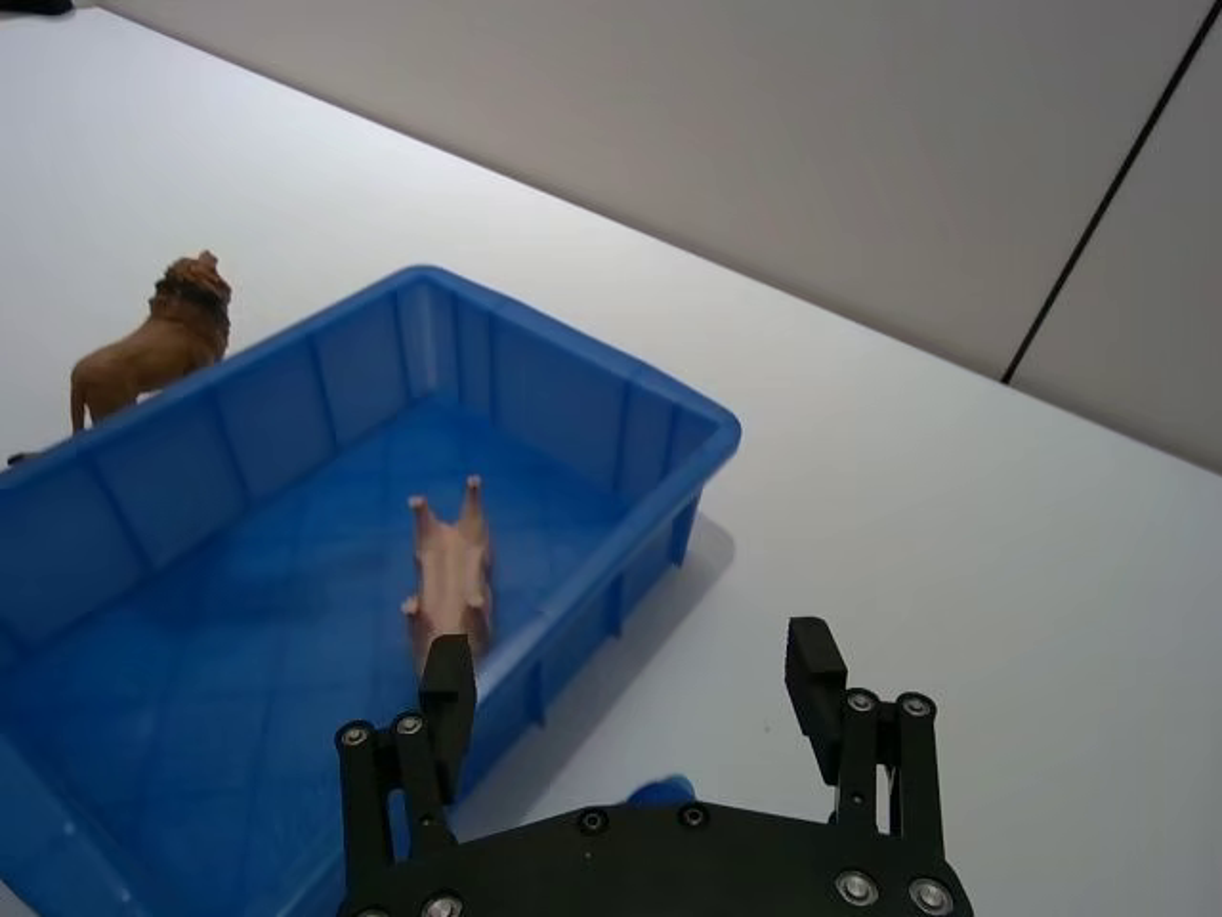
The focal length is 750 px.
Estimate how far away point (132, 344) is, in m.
0.331
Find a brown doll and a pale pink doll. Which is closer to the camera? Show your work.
Brown doll: at (155, 344), depth ~ 33.5 cm
Pale pink doll: at (453, 575), depth ~ 27.5 cm
Comparison: 27.5 < 33.5
Answer: pale pink doll
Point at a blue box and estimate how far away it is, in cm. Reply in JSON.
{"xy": [270, 409], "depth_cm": 30.9}
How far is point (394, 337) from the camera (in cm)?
35.2
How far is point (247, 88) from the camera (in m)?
0.656
